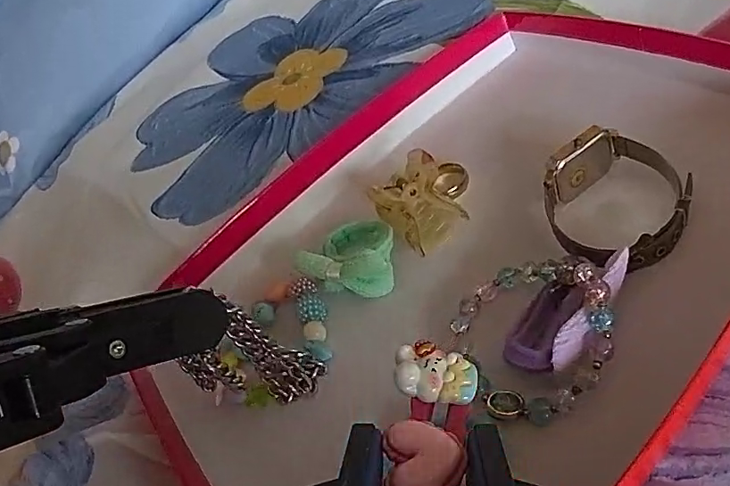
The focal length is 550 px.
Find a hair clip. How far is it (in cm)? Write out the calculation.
Location: (418, 204)
Edges: (402, 172), (454, 226)
Apparent size = √((454 − 402)² + (226 − 172)²) = 75 px
Real size ≈ 3.2 cm
Distance from the camera = focal length × real size / apparent size = 550 × 3.2 / 75 = 23.5 cm
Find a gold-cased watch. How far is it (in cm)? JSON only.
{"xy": [593, 152], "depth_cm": 21.1}
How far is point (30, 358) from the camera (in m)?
0.101
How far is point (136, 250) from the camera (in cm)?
30.8
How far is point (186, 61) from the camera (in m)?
0.463
